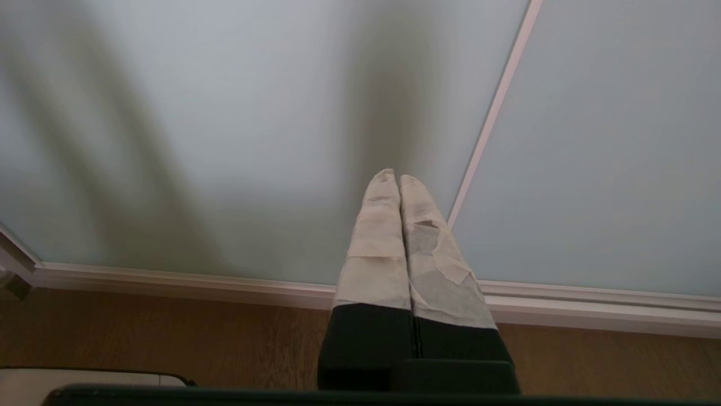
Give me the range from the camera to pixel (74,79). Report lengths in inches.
17.1 inches
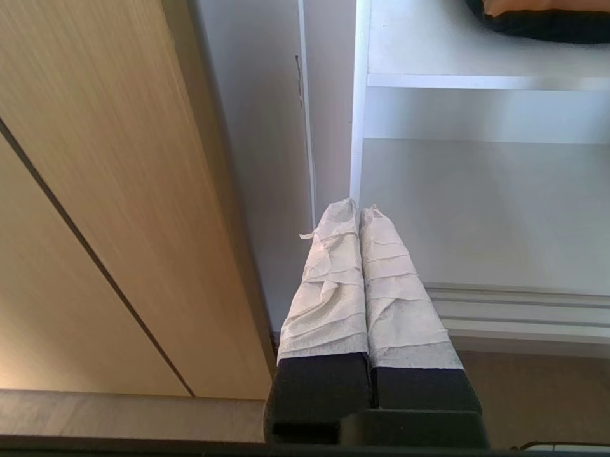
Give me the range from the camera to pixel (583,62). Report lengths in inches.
20.6 inches
